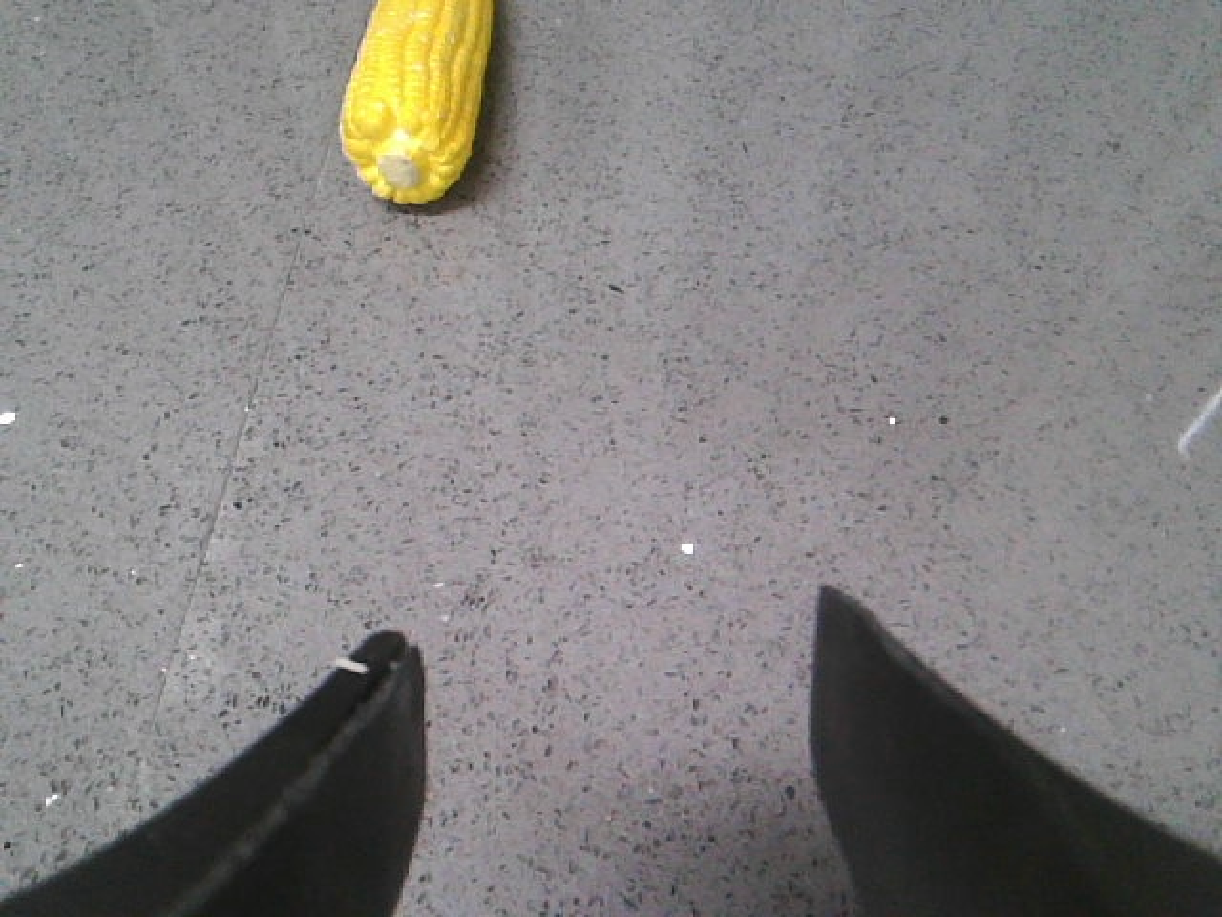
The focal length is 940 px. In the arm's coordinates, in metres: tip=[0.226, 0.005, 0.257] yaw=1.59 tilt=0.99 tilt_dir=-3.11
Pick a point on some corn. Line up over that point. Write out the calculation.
Corn: at (409, 115)
Spot straight below the gripper: (640, 914)
Gap right in the image ≈ -0.077 m
Gap up in the image ≈ 0.254 m
Image right, in the arm's axes = (cos(yaw), sin(yaw)) = (cos(1.59), sin(1.59)) = (-0.019, 1.000)
Image up, in the arm's axes = (-sin(yaw), cos(yaw)) = (-1.000, -0.019)
Move = gap right × image right + gap up × image up = -0.077 × (-0.019, 1.000) + 0.254 × (-1.000, -0.019) = (-0.253, -0.082) m
New position = tip + move = (0.226, 0.005) + (-0.253, -0.082) = (-0.027, -0.077) m
Distance to move = √((-0.253)² + (-0.082)²) = 0.266 m
Lined up before the move (within 0.02 m)? 0.266 ≥ 0.02, so no
